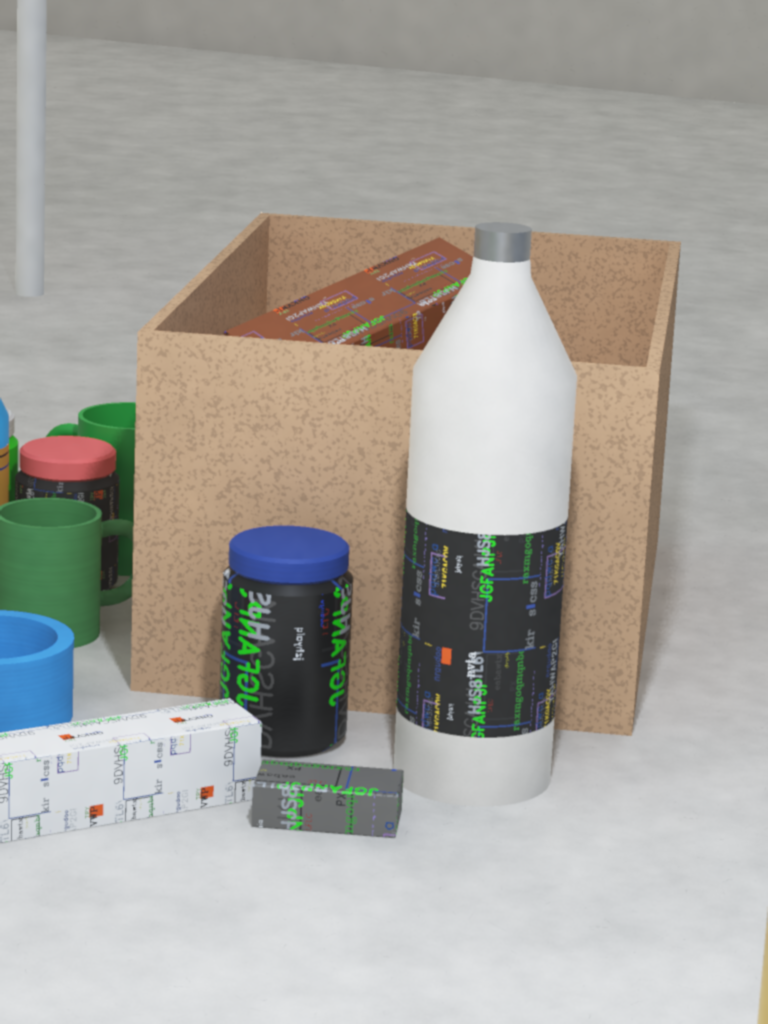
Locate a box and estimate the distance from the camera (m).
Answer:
(327, 798), 1.426 m

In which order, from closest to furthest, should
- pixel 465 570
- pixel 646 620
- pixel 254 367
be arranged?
pixel 465 570 < pixel 254 367 < pixel 646 620

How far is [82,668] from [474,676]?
30.8 centimetres

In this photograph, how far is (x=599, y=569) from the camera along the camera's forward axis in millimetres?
1562

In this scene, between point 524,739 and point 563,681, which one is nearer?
point 524,739

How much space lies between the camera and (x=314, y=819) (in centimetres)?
143.0

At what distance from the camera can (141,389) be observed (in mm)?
1569

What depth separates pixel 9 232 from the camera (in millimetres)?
2970

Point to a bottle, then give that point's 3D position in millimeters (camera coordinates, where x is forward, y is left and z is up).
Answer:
[485, 538], at (1432, -54, -14)

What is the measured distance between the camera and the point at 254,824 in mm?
1434

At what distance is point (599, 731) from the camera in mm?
1590

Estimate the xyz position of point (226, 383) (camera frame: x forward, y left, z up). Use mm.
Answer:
(1561, 91, 74)

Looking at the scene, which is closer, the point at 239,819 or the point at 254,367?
the point at 239,819

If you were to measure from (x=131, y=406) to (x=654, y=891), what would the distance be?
0.640 meters

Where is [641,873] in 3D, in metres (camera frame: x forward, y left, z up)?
(1.400, -0.133, -0.187)

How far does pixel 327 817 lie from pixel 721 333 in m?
1.309

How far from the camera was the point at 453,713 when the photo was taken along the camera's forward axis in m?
1.462

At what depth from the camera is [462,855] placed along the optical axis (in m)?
1.412

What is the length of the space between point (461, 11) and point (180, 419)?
9.597 feet
